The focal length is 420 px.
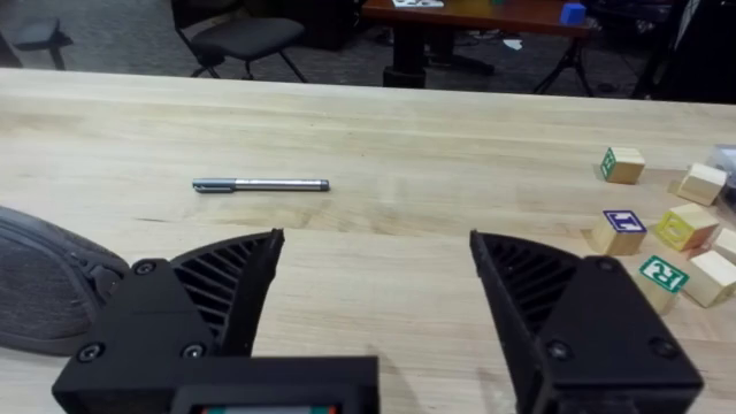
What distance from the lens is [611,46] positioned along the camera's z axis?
319.2 centimetres

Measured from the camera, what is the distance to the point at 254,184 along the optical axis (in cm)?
44.3

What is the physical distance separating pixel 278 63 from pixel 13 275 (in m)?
2.70

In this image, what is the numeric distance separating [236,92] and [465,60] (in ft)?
7.91

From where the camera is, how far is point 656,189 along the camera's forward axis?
46.3 cm

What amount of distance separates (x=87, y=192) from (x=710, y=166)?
0.68 metres

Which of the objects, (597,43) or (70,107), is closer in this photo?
(70,107)

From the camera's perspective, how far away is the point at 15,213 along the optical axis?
0.914 ft

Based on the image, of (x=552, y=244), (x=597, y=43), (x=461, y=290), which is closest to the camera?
(x=461, y=290)

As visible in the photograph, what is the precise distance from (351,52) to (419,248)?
9.268 feet

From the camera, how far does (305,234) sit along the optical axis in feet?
1.31

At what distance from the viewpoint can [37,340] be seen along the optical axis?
0.29m

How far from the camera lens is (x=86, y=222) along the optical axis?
15.94 inches

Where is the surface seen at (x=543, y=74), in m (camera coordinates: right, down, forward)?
(1.118, -0.833, 2.761)

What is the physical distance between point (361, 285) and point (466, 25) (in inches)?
45.65

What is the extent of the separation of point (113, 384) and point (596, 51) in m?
3.64

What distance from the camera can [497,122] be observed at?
1.857 feet

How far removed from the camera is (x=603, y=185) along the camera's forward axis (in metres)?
0.47

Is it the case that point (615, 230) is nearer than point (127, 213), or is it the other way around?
point (615, 230)

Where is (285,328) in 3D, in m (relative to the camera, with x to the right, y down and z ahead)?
(-0.067, 0.098, 0.323)

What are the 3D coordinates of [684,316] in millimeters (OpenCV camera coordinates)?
(250, 93, 336)

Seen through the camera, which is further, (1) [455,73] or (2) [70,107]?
(1) [455,73]

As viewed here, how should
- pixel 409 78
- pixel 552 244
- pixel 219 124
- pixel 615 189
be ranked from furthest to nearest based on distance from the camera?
pixel 409 78, pixel 219 124, pixel 615 189, pixel 552 244
